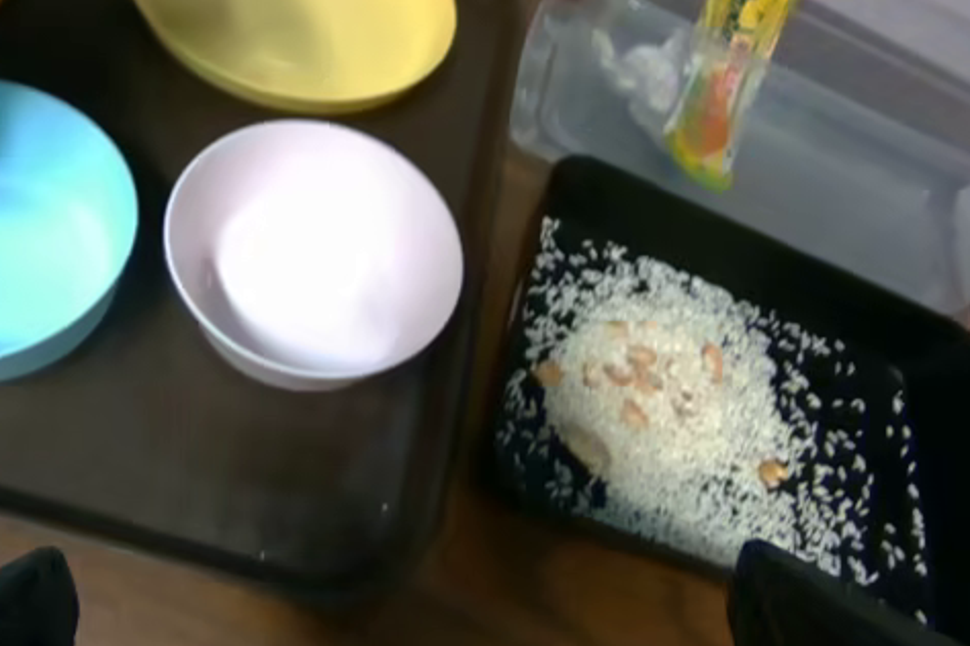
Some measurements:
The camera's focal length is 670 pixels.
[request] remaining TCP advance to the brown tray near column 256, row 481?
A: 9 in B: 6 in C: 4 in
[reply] B: 6 in
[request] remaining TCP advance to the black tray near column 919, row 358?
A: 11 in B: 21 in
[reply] A: 11 in
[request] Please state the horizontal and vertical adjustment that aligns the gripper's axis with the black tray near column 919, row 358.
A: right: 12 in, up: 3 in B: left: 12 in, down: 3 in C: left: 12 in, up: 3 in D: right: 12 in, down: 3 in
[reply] D: right: 12 in, down: 3 in
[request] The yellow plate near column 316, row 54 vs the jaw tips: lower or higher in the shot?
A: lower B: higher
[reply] B: higher
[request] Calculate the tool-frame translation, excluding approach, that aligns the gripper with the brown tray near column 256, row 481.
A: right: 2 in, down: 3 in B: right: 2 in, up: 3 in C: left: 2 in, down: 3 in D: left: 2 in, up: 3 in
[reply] C: left: 2 in, down: 3 in
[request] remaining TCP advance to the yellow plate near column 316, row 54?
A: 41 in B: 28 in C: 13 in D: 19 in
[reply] C: 13 in
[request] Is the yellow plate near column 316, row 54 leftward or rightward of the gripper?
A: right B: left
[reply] B: left
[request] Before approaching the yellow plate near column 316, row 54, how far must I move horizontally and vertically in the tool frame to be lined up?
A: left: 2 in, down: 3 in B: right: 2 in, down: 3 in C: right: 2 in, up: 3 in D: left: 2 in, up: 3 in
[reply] D: left: 2 in, up: 3 in
